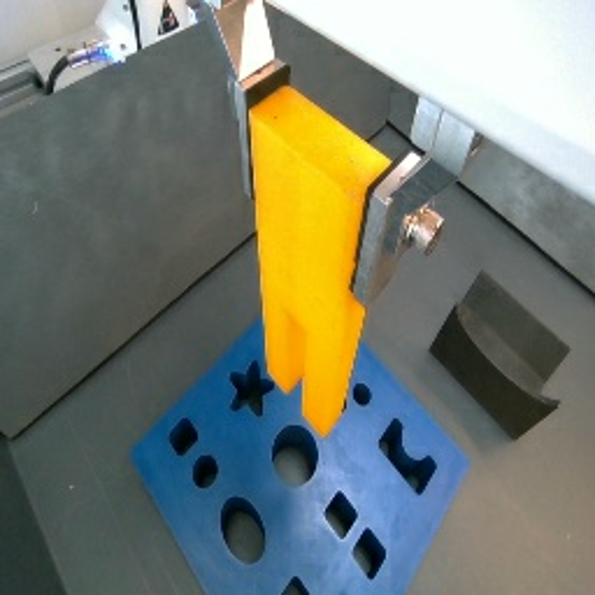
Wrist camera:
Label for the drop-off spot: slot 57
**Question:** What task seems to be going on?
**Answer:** Fitting shapes into a board

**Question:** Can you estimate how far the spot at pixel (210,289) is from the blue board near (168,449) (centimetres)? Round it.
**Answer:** 18cm

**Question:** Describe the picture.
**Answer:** A gripper holds a yellow-orange forked piece above a blue board with variously shaped holes, with a dark curved block lying nearby in a grey bin.

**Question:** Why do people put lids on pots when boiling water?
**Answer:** A lid traps heat so the water boils faster.

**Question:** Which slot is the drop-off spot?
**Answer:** Slot 57

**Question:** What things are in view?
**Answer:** Gripper, yellow-orange piece, blue board with holes, dark curved block

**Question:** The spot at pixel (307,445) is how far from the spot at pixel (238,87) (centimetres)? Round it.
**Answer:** 29cm

